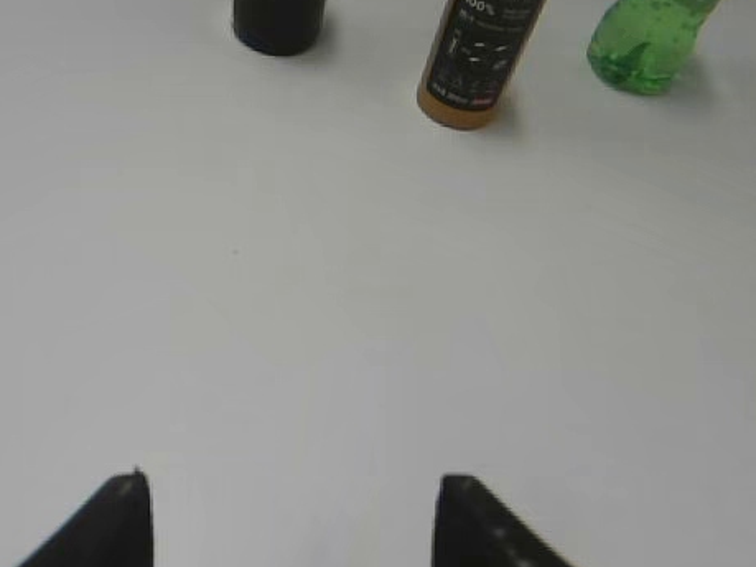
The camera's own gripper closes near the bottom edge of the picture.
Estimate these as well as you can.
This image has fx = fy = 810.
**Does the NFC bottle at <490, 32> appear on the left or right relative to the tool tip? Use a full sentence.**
Relative to the gripper, the NFC bottle at <490, 32> is on the right.

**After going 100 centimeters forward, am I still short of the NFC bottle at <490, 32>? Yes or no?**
no

